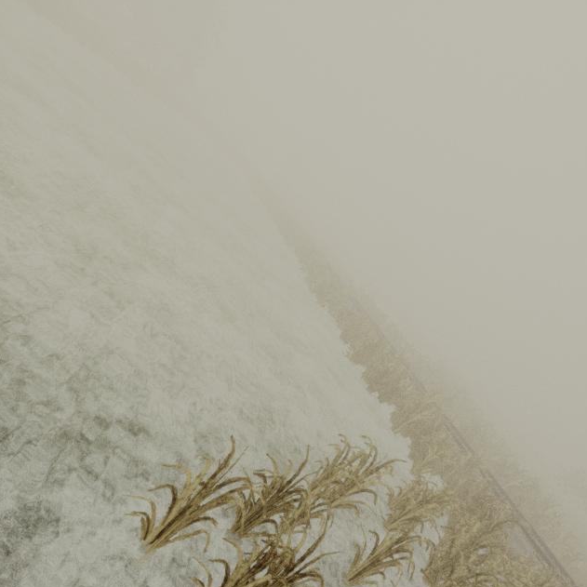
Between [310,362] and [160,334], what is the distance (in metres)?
5.98

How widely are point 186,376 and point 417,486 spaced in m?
5.46

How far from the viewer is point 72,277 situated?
569cm

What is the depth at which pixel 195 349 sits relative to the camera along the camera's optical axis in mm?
6698

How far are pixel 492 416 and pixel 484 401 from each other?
253 centimetres

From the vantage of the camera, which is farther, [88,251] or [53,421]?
[88,251]

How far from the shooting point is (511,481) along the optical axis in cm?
1501

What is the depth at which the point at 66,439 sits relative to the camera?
3.55m

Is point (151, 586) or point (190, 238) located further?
point (190, 238)

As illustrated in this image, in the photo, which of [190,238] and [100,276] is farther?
[190,238]

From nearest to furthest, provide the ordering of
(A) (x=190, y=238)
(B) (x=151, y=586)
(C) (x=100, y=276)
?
(B) (x=151, y=586) < (C) (x=100, y=276) < (A) (x=190, y=238)

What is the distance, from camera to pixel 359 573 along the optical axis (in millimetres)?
4574

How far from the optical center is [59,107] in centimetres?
1182

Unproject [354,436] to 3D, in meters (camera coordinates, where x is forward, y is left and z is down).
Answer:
(8.91, -1.85, 4.30)

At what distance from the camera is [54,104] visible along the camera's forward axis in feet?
38.3

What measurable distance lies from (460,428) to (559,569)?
6.57 m

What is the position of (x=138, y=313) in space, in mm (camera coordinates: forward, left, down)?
(6259, 3252, 412)

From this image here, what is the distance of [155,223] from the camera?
34.5ft

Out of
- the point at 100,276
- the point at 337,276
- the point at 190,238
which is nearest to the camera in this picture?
the point at 100,276

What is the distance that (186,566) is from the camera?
3417mm
